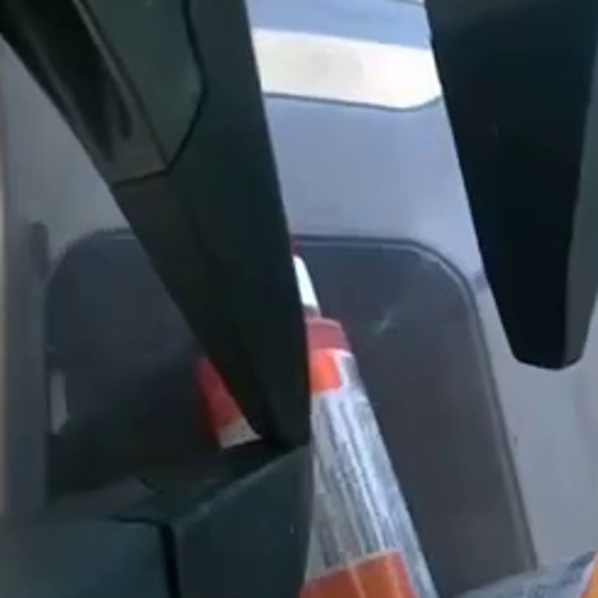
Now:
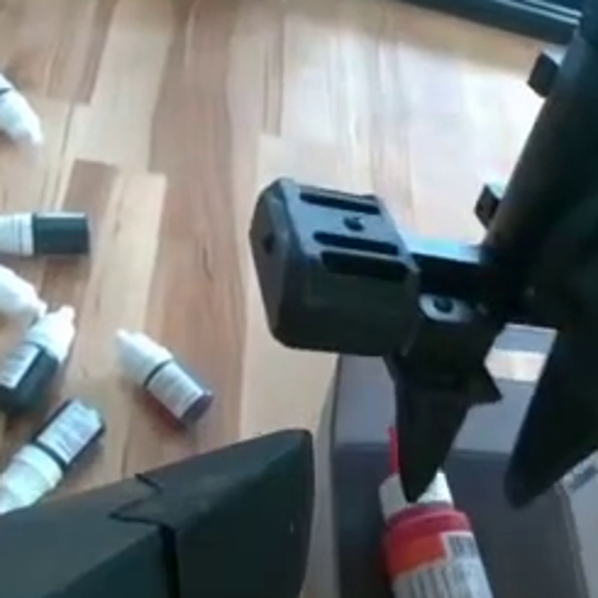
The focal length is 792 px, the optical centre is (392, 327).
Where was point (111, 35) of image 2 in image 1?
out of view
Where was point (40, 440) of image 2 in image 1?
out of view
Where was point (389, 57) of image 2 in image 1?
out of view
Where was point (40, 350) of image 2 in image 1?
out of view
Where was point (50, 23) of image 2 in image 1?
out of view
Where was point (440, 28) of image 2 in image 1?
out of view
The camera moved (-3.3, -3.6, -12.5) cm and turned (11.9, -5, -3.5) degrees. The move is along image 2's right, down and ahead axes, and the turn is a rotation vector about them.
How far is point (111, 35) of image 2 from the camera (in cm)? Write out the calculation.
Same point in image 1: out of view, so can't triangulate
Depth by eye ~ 44.2 cm
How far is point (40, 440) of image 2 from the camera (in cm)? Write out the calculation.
Same point in image 1: out of view, so can't triangulate
Depth by eye ~ 27.8 cm
